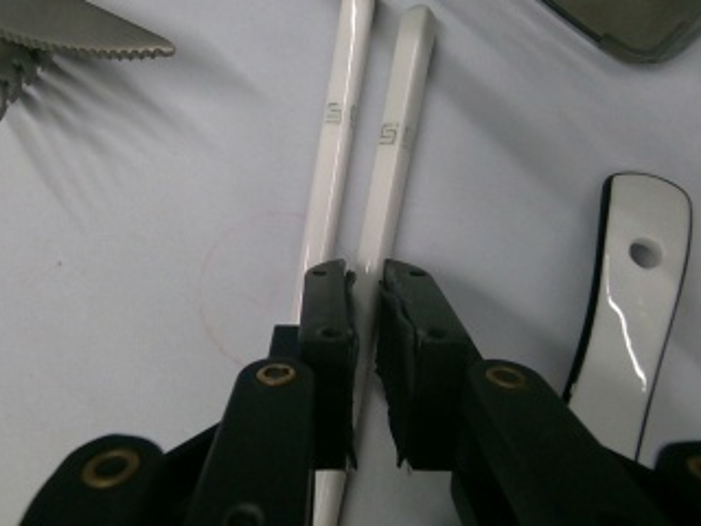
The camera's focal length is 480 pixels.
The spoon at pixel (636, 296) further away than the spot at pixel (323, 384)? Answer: Yes
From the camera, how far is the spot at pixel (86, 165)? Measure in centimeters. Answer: Approx. 12.3 centimeters
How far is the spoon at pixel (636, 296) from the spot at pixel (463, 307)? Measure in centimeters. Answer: Approx. 3.3 centimeters
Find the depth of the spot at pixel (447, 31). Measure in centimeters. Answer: Approx. 11.7 centimeters
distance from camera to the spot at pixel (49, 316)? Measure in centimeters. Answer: Approx. 11.9 centimeters
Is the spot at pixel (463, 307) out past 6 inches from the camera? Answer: No
